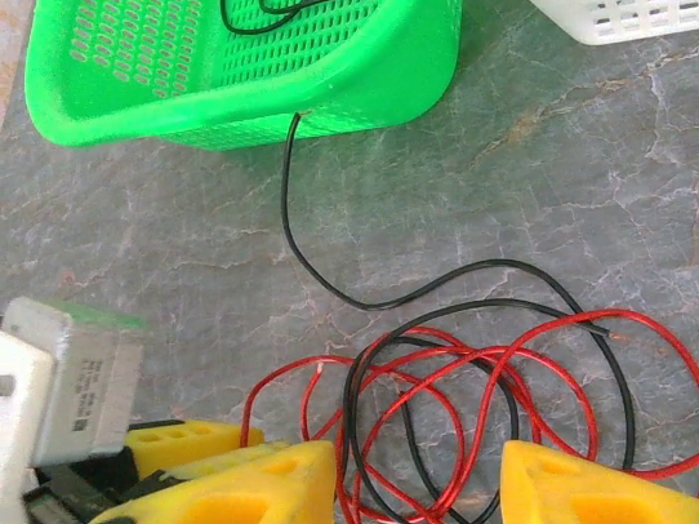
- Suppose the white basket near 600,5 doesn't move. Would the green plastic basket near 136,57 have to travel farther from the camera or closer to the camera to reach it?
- Closer
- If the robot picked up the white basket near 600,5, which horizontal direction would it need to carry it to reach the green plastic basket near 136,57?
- Left
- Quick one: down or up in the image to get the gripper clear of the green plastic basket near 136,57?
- Down
